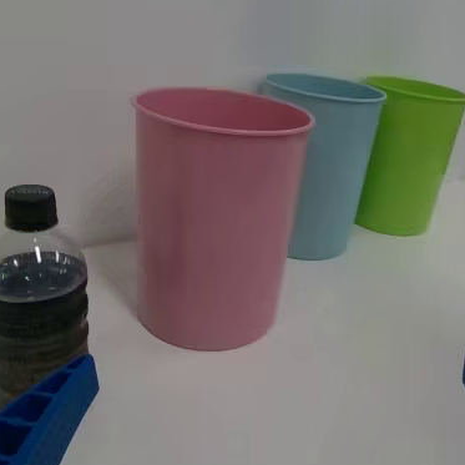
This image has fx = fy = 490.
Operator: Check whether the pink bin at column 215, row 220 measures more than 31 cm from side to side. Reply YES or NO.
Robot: NO
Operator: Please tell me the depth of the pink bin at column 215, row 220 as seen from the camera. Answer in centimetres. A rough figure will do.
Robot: 42 cm
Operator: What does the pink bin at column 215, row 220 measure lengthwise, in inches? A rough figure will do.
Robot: 11 in
